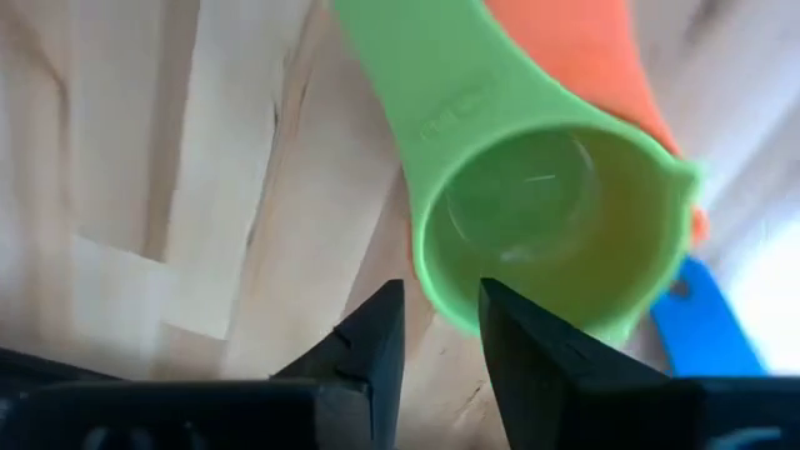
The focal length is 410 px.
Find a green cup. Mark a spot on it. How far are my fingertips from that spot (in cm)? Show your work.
Where the fingertips would meet: pixel (446, 294), depth ~ 10.9 cm
Green cup: pixel (549, 214), depth ~ 15.3 cm
Forward = object depth - fingertip depth = 15.3 - 10.9 = 4.4 cm
Right of the fingertips ~ 4.3 cm
Down from the fingertips ~ -2.3 cm
Total distance = sqrt(forward**2 + right**2 + down**2) = sqrt(4.4**2 + 4.3**2 + (-2.3)**2) = 6.6 cm
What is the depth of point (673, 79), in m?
0.155
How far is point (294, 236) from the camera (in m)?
0.189
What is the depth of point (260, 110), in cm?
16.3
